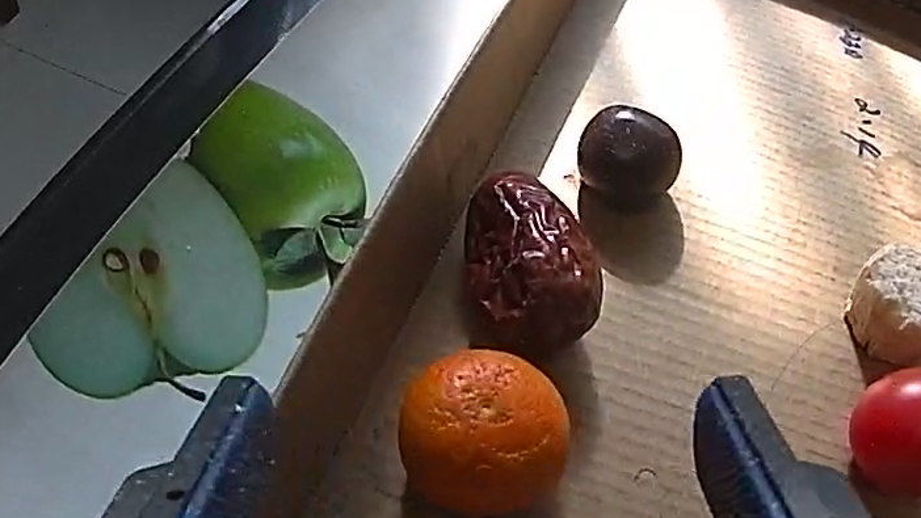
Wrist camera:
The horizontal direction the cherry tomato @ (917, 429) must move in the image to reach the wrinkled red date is left.
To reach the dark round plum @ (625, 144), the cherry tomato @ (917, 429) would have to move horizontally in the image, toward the left.
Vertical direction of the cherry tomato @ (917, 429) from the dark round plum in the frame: down
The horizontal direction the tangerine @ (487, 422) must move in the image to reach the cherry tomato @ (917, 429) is right.
